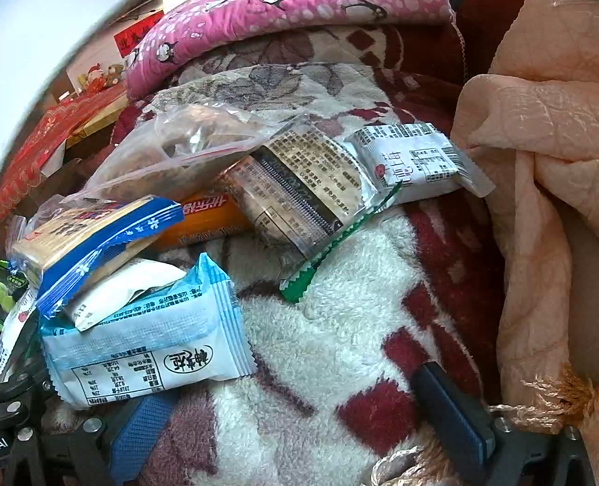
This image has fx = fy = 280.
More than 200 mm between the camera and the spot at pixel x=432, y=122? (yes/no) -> Yes
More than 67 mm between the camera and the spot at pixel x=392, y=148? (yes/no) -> Yes
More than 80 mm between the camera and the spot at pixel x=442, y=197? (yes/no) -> Yes
